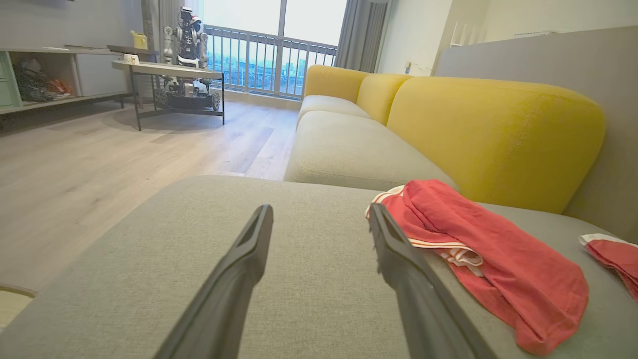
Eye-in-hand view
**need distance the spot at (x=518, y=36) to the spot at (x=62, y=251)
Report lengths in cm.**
227.9

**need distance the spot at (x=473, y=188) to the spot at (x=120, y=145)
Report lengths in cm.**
194.1

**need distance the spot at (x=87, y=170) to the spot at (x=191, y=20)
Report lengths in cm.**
198.4

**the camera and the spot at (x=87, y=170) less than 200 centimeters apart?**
yes

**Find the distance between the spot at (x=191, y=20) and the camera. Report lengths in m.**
2.356

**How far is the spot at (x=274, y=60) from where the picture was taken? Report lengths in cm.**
366.7

